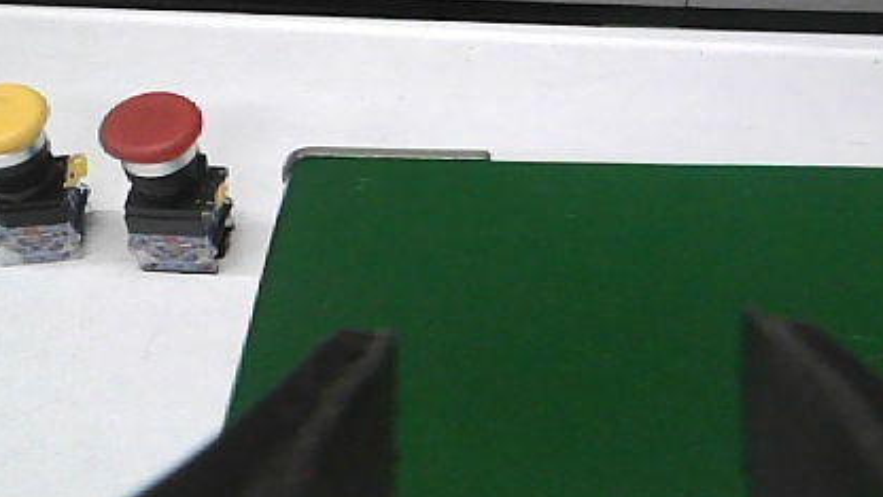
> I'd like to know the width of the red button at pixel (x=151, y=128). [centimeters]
3.8
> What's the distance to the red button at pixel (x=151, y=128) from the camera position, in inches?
16.0
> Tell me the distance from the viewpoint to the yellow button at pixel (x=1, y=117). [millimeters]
408
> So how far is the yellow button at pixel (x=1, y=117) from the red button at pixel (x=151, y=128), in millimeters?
59
